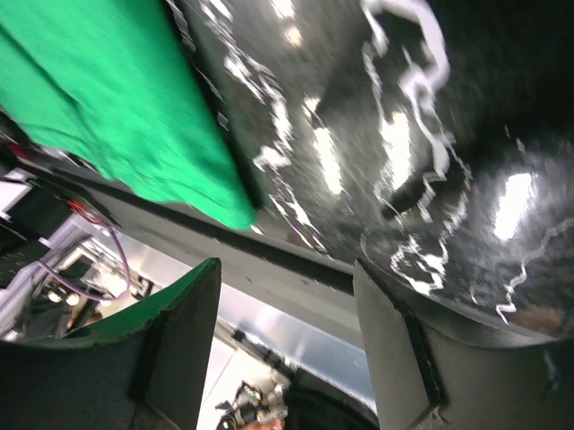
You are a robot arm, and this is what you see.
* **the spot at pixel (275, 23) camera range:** 9 cm
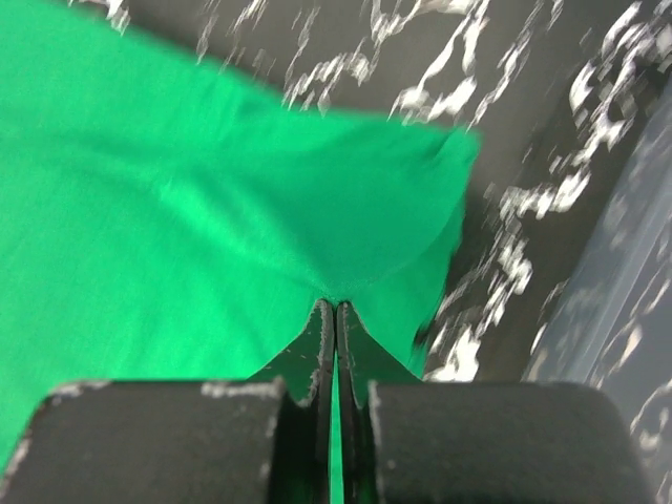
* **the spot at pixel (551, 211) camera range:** 30 cm
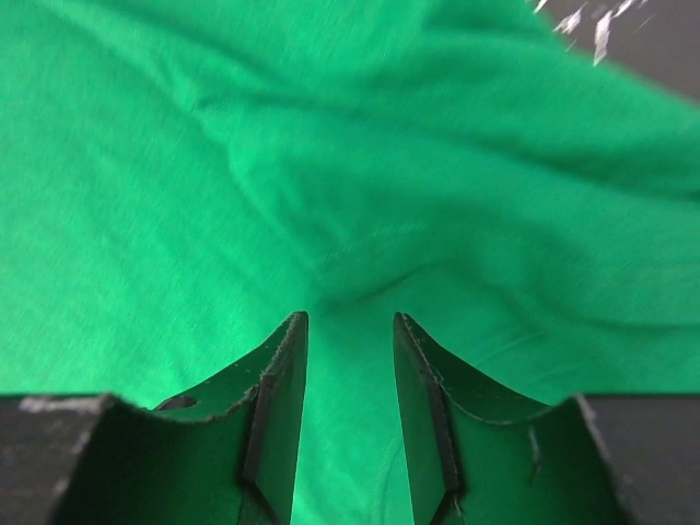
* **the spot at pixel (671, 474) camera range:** 3 cm
